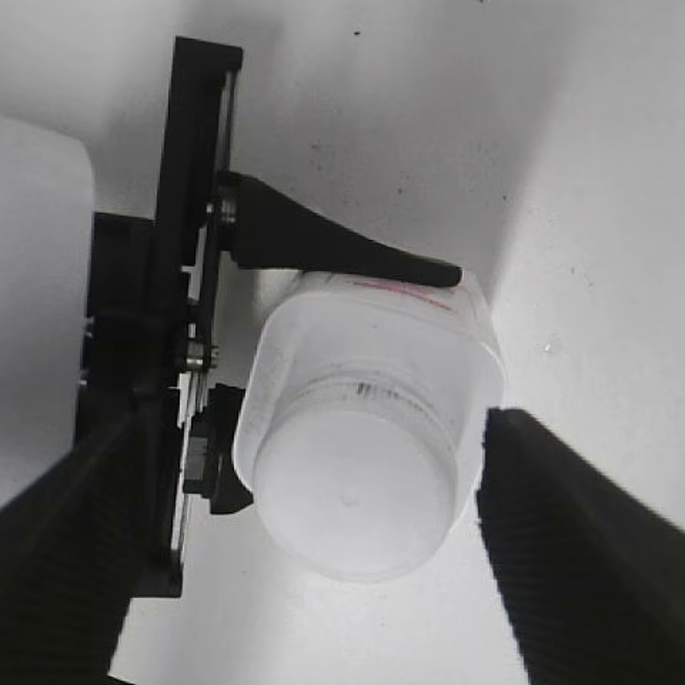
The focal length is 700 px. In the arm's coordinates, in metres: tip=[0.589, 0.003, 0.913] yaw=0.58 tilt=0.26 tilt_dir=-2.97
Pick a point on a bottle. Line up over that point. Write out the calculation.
Bottle: pixel (378, 374)
Spot straight below the gripper: (327, 439)
Gap right in the picture ≈ 0.008 m
Gap up in the picture ≈ 0.008 m
Picture right, in the arm's axes = (cos(yaw), sin(yaw)) = (cos(0.58), sin(0.58)) = (0.836, 0.548)
Picture up, in the arm's axes = (-sin(yaw), cos(yaw)) = (-0.548, 0.836)
Move = gap right × picture right + gap up × picture up = 0.008 × (0.836, 0.548) + 0.008 × (-0.548, 0.836) = (0.002, 0.011) m
New position = tip + move = (0.589, 0.003) + (0.002, 0.011) = (0.591, 0.014) m
Distance to move = √(0.002² + 0.011²) = 0.011 m
Lined up already (within 0.02 m)? 0.011 < 0.02, so yes
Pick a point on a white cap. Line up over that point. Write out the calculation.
White cap: pixel (353, 481)
Spot straight below the gripper: (327, 439)
Gap right in the picture ≈ 0.006 m
Gap up in the picture ≈ -0.007 m
Picture right, in the arm's axes = (cos(yaw), sin(yaw)) = (cos(0.58), sin(0.58)) = (0.836, 0.548)
Picture up, in the arm's axes = (-sin(yaw), cos(yaw)) = (-0.548, 0.836)
Move = gap right × picture right + gap up × picture up = 0.006 × (0.836, 0.548) + (-0.007) × (-0.548, 0.836) = (0.009, -0.003) m
New position = tip + move = (0.589, 0.003) + (0.009, -0.003) = (0.598, 0.000) m
Distance to move = √(0.009² + (-0.003)²) = 0.009 m
Lined up already (within 0.02 m)? 0.009 < 0.02, so yes
